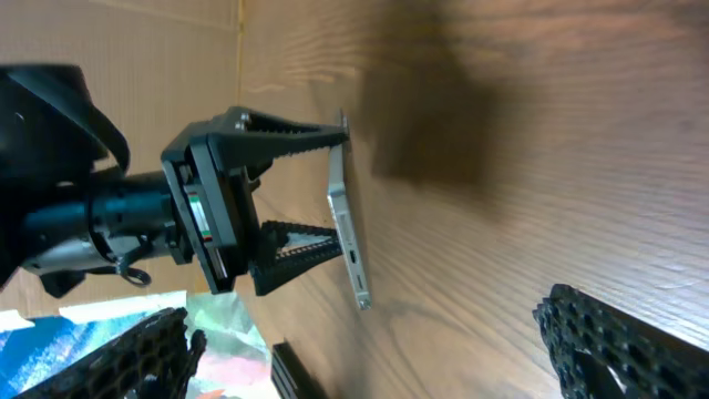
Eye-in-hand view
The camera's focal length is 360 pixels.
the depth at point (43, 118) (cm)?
19.3
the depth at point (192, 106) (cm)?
72.9
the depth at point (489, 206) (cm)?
22.8
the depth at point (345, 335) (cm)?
39.2
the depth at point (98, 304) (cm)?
74.4
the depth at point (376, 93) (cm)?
33.3
